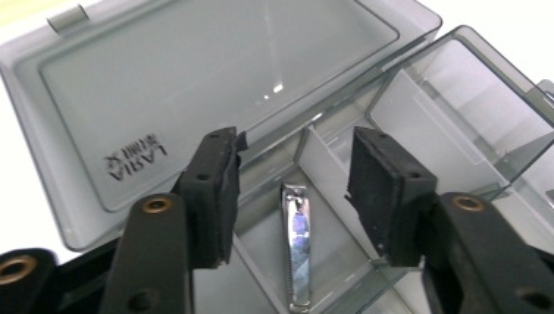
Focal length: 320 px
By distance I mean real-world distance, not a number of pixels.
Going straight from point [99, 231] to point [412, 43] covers 0.163 meters.
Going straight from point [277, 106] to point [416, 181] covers 0.099 meters.
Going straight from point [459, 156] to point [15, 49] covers 0.229 meters.
